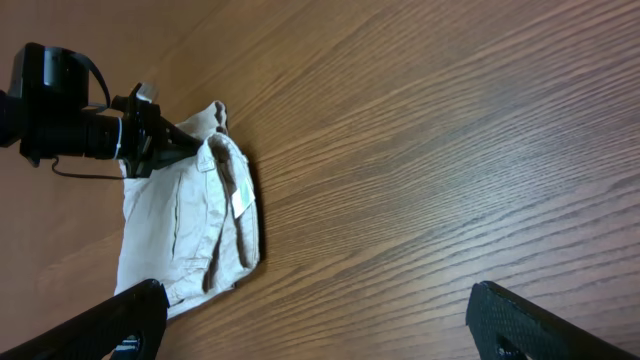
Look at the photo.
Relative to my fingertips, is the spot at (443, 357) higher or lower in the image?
The spot at (443, 357) is lower in the image.

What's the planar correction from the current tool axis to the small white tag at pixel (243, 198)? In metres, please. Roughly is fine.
To line the gripper up with the small white tag at pixel (243, 198) in its own frame, it should move 0.10 m to the left and 0.14 m down.

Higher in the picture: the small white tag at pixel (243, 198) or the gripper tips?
The small white tag at pixel (243, 198) is higher in the picture.

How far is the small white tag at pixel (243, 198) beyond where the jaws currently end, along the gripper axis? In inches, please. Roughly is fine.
The small white tag at pixel (243, 198) is 13 in ahead.

